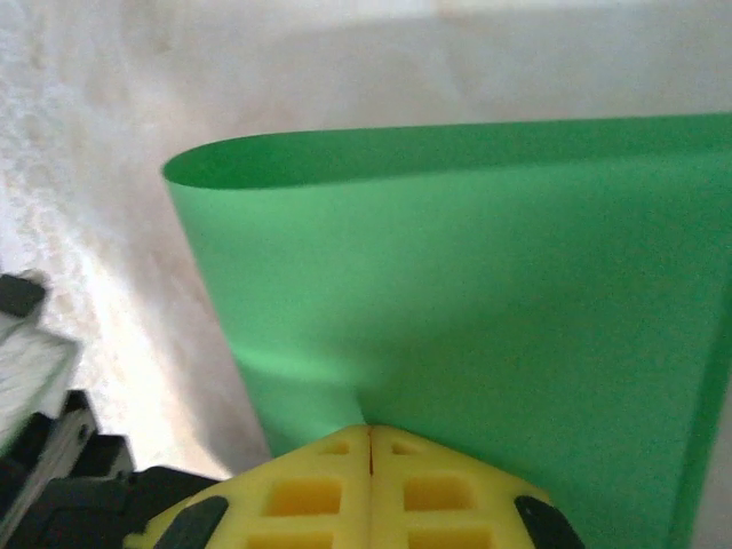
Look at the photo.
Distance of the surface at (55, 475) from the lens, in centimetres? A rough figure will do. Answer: 12 centimetres.
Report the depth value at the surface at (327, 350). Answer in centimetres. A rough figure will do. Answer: 9 centimetres.
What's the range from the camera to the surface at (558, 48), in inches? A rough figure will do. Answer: 2 inches.
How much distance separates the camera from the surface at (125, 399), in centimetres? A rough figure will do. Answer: 26 centimetres.
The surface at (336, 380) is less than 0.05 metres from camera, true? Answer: No.
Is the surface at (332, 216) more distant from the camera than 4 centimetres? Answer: Yes.
